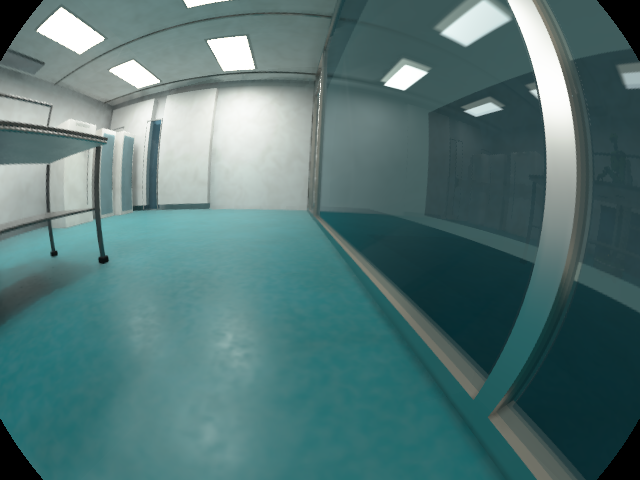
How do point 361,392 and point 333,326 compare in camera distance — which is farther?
point 333,326

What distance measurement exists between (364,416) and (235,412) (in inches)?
11.48

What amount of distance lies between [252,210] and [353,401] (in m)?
4.585

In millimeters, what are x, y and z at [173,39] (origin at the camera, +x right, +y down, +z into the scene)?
(-2494, -3413, 2021)

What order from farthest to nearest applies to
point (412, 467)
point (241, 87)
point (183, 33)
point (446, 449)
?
point (241, 87) > point (183, 33) > point (446, 449) > point (412, 467)

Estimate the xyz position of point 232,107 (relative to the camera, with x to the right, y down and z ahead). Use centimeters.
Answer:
(-206.0, -312.0, 426.9)

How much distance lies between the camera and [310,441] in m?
0.315

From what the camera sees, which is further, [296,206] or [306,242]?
[296,206]

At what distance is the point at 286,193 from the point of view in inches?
194.01

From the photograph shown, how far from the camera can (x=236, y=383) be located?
454mm

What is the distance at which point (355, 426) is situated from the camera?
1.163 ft

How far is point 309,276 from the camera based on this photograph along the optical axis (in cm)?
121.5

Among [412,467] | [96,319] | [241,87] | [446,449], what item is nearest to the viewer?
[412,467]

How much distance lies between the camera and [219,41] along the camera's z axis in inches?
95.32

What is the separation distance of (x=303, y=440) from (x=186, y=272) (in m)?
1.108

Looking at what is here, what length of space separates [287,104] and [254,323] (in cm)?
509.4

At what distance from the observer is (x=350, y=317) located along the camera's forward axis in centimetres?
81.9

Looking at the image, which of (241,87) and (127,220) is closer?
(127,220)

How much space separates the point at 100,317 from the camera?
1.753ft

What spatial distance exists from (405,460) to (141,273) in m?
1.455

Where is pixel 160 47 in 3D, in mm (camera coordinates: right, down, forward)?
(-2859, -3451, 2101)

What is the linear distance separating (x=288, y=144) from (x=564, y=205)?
508.7 cm

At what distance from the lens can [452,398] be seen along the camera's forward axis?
380mm
